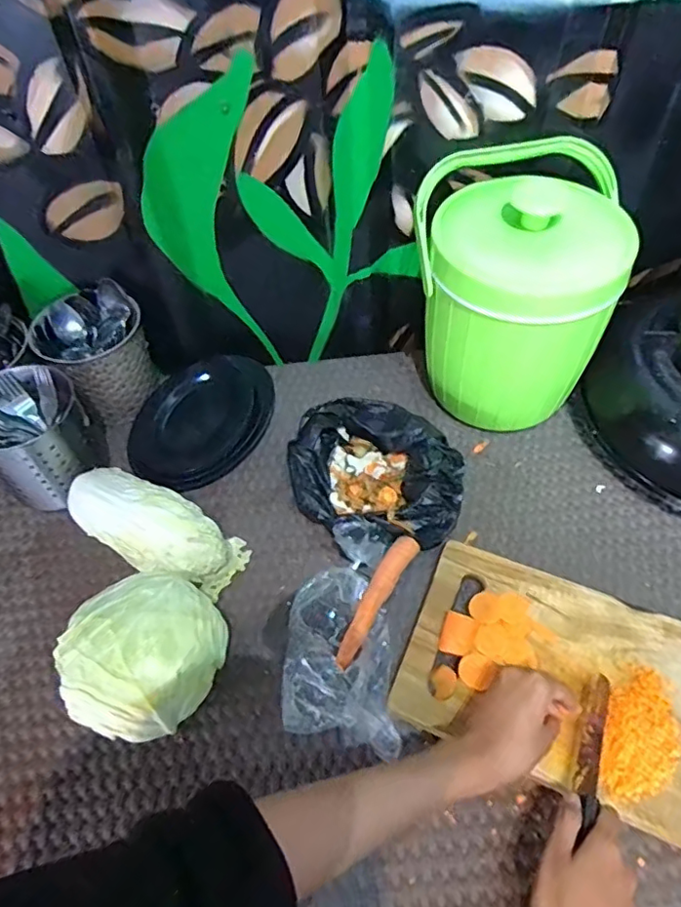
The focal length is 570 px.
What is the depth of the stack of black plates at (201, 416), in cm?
78.9
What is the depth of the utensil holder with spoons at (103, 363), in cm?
75.9
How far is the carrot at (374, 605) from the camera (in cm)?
62.0
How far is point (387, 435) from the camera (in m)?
0.658
